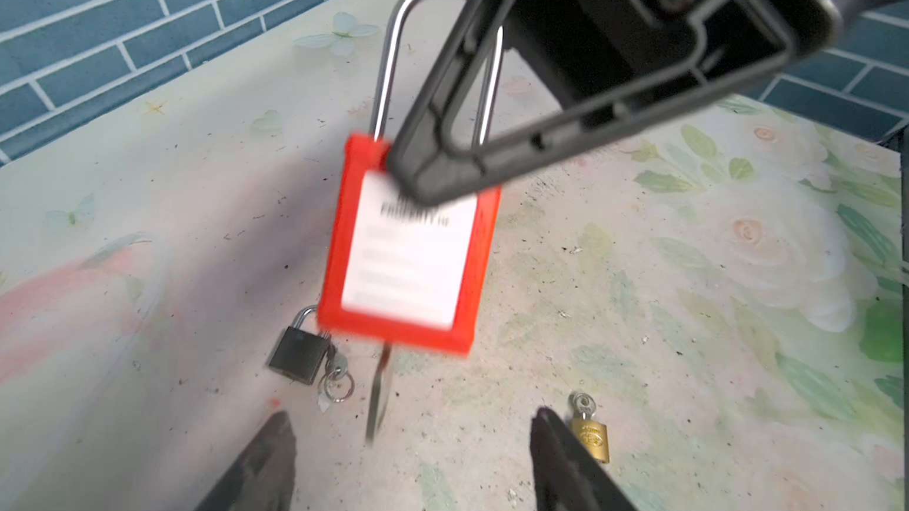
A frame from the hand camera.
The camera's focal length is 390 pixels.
From the camera's view, to catch the red safety padlock at column 409, row 256 before it topples sideways into the brass padlock at column 590, row 429, put the support on its right or left side?

right

If the red safety padlock at column 409, row 256 is tapped gently on its left side as the camera sees it, so it shifts a bit, are the brass padlock at column 590, row 429 and the red safety padlock at column 409, row 256 further apart or closer together afterwards?

closer together

Is the claim 'the red safety padlock at column 409, row 256 is nearer the camera than the brass padlock at column 590, row 429' true?

yes

Picture a shutter sliding up over the image from the bottom. Which gets covered first: the brass padlock at column 590, row 429 or the red safety padlock at column 409, row 256?

the brass padlock

